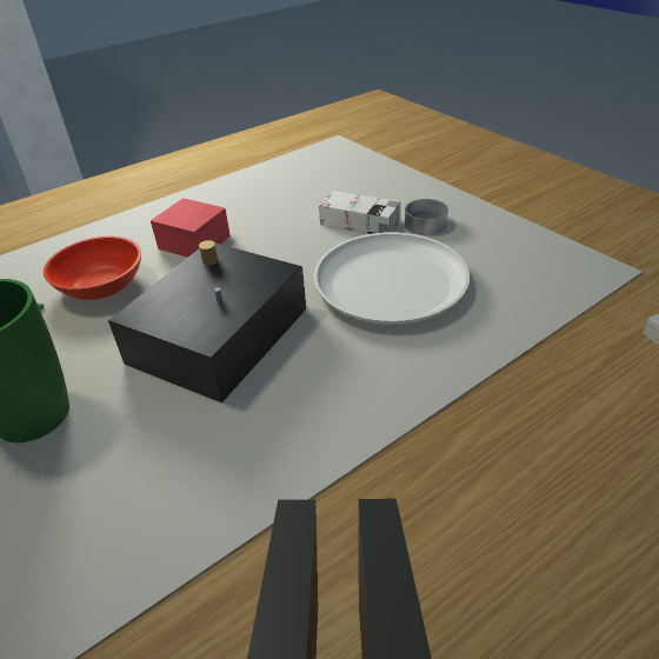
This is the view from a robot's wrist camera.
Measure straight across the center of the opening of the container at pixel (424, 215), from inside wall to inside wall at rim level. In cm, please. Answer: 4cm
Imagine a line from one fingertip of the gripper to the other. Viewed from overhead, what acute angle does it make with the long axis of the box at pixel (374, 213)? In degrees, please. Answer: 24°
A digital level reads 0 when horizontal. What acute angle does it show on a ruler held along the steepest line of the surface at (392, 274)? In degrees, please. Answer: 0°
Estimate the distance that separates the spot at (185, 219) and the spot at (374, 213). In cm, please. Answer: 19cm
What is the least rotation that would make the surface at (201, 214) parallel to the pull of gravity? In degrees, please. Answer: 90°
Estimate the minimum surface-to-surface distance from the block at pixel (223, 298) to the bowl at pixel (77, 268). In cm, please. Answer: 5cm
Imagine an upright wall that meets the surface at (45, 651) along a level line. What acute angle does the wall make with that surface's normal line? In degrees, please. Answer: 0°
